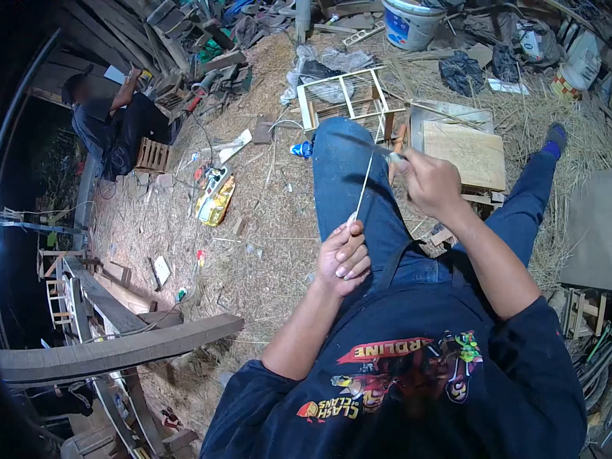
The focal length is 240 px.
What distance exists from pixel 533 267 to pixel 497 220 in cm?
40.4

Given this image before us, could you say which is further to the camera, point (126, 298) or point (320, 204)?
point (126, 298)

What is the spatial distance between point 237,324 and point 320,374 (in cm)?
78.2

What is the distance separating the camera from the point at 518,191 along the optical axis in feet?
1.73

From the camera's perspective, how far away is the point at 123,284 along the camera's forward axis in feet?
4.59

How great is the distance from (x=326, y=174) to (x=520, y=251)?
54.6 cm

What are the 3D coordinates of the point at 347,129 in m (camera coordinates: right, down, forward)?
(0.074, -0.189, 0.412)

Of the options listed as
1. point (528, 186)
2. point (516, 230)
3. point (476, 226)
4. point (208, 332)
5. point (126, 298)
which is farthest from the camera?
point (126, 298)

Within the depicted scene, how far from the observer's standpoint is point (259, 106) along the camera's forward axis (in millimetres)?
1118

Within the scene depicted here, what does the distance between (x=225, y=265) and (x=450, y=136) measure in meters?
1.08

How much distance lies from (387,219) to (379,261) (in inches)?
3.26

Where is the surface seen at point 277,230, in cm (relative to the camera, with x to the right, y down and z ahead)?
(-12.3, 0.5, 102.6)

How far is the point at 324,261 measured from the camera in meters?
0.35

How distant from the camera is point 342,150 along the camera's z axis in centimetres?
40.8

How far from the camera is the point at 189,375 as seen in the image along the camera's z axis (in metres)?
1.08

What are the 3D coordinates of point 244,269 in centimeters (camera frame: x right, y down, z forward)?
(-28.5, 18.1, 105.9)

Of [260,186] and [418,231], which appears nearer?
[418,231]

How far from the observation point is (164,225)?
136.4 centimetres

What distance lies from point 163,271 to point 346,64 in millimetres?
1577

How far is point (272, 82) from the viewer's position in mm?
1100

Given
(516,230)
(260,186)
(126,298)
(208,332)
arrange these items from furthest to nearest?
(126,298) > (260,186) > (208,332) > (516,230)

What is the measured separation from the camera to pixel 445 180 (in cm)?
29.7
